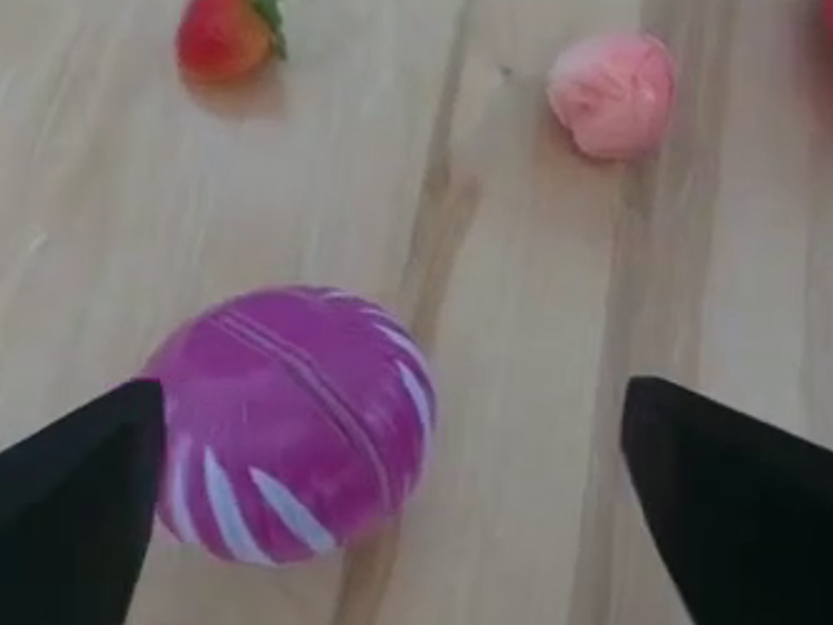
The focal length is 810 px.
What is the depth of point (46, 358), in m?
0.176
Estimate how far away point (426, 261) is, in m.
0.188
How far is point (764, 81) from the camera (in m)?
0.209
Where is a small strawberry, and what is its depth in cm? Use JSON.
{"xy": [228, 33], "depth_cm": 18.9}
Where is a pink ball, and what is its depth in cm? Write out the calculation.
Location: (301, 406)
Opposite edges: (278, 287), (307, 558)
Apparent size = √((307 - 278)² + (558 - 287)²) = 273 px
Real size ≈ 4.6 cm
Distance = focal length × real size / apparent size = 810 × 4.6 / 273 = 13.6 cm
